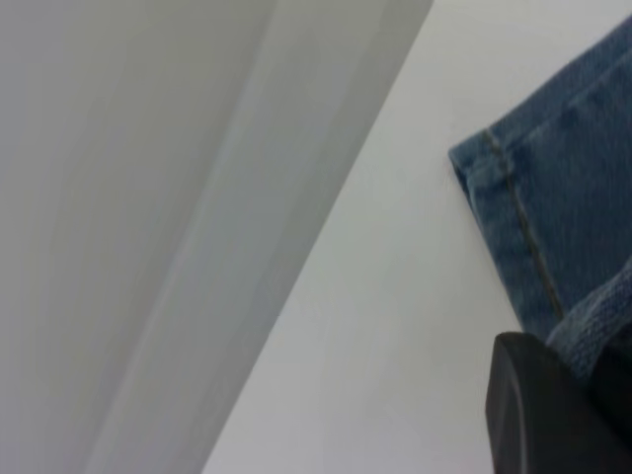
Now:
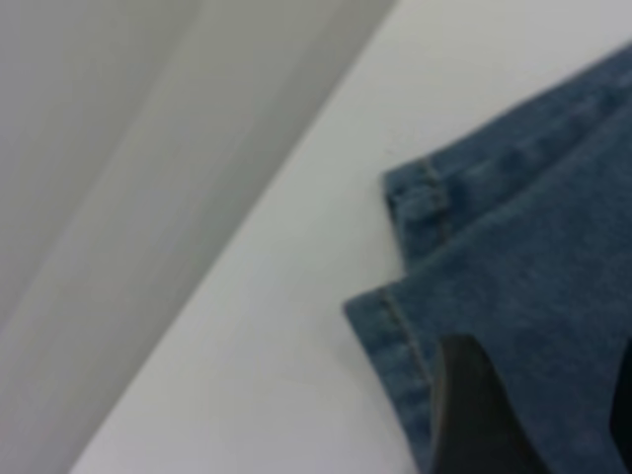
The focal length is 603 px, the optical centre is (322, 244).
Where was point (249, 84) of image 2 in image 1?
[321, 94]
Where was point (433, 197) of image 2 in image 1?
[499, 165]
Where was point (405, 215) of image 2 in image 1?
[475, 185]
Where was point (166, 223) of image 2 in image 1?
[268, 227]
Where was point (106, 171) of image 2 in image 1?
[212, 191]
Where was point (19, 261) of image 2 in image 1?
[153, 278]
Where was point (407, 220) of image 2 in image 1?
[478, 189]
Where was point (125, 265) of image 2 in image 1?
[239, 268]
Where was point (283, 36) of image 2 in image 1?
[345, 45]
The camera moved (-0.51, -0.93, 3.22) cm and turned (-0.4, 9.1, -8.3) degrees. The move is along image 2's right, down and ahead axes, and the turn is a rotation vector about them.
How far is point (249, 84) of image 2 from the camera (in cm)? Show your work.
Same point in image 1: (321, 94)
Lens distortion: small
Without the rotation = (321, 94) rotated by (0.4, -9.1, 8.3) degrees = (247, 82)
Disparity in x = 247 - 249 = -2 px, too small to triangulate
Depth: about 29.7 cm
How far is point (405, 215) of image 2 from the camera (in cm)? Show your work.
Same point in image 1: (475, 185)
Lens distortion: small
Without the rotation = (475, 185) rotated by (0.4, -9.1, 8.3) degrees = (384, 198)
Disparity in x = 384 - 405 = -21 px
Pixels from centre = 384 - 322 = 62 px
Depth = (focal length * move right - pixels from centre * move ahead) / disparity = (603 * (-0.51) - 62 * 3.22) / (-21) = (-307.53 - 199.64) / (-21) = -507.17 / (-21) = 24.2 cm
